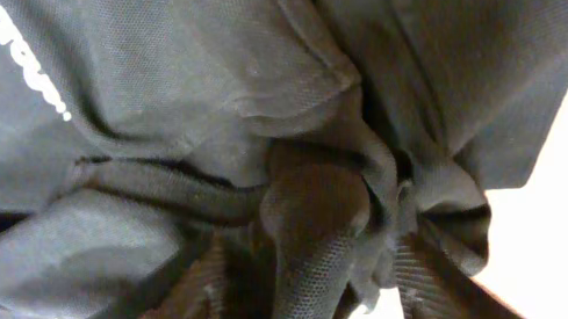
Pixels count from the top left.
Estimate the distance between the fingertips and the garment at pixel (295,64). In cm, please. Number only.
5.1
